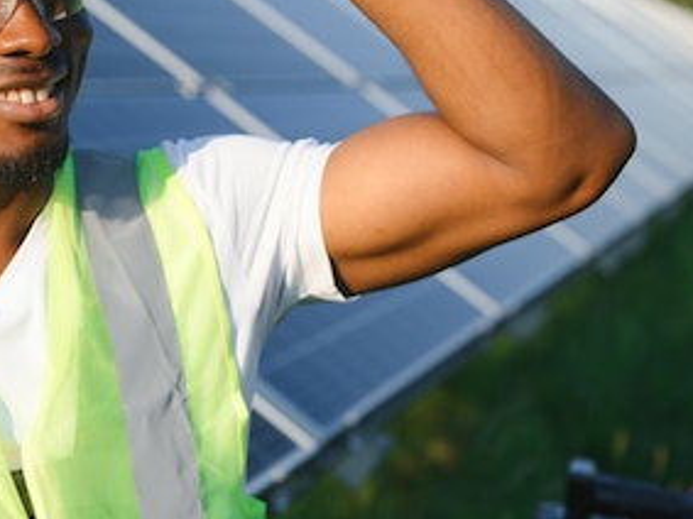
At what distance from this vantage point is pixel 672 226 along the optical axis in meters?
14.7

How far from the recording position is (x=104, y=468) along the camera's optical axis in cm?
200

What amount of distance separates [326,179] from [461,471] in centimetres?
514

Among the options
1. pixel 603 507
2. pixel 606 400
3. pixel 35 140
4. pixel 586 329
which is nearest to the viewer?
pixel 35 140

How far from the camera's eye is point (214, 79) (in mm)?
5005

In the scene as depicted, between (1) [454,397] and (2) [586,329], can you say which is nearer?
(1) [454,397]

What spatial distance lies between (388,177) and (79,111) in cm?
209

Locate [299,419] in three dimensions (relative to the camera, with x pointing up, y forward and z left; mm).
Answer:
(-364, 3399, 107)

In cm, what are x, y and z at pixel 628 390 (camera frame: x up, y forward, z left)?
(-71, 822, -152)

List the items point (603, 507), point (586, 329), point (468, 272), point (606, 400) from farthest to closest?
point (586, 329) > point (606, 400) > point (468, 272) > point (603, 507)

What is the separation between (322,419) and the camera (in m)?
3.51

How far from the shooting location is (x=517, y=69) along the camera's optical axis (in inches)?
78.6

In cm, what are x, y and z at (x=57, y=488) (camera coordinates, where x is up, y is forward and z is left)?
(-30, 195, 38)

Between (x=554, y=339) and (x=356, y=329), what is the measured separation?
19.6 ft

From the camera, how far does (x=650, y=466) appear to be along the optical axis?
23.4 feet

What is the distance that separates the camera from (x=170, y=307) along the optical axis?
2.12 metres

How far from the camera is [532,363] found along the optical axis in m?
9.45

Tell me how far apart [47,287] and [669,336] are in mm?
7651

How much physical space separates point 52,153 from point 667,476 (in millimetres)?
5452

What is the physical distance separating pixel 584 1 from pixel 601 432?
10778 millimetres

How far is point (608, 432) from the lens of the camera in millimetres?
7416

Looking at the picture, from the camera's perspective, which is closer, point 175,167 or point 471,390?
point 175,167
